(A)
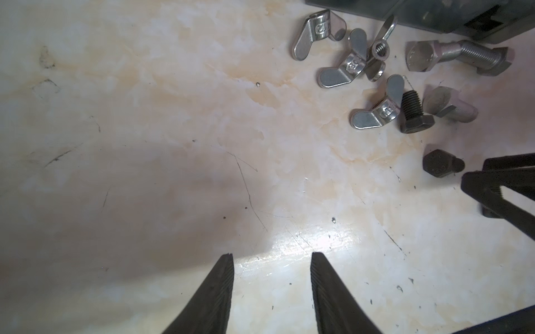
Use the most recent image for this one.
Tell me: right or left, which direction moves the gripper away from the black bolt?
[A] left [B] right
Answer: [A] left
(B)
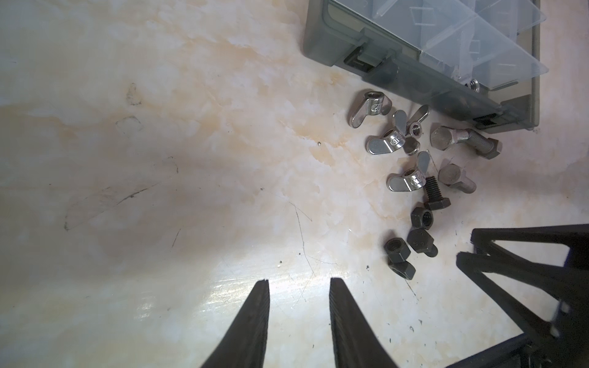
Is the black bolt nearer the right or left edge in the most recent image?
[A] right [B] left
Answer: [A] right
